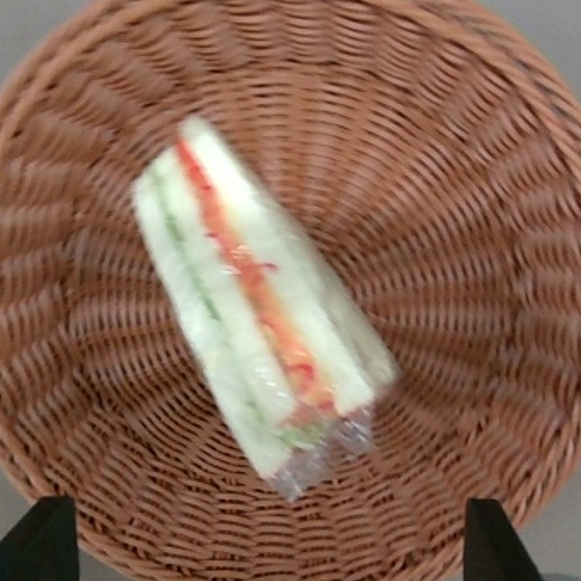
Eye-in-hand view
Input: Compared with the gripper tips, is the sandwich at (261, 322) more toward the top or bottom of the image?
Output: The sandwich at (261, 322) is closer to the top edge than the gripper tips.
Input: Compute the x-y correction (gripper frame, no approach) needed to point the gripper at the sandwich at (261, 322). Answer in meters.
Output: Shift 0.010 m left and 0.032 m up.
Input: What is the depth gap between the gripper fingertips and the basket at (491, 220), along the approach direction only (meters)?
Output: 0.162 m along the approach axis.
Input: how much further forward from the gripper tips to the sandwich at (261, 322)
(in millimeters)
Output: Still 73 mm.
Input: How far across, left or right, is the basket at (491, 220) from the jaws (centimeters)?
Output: That's 9.2 cm right.
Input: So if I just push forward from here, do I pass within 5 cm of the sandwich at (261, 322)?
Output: yes
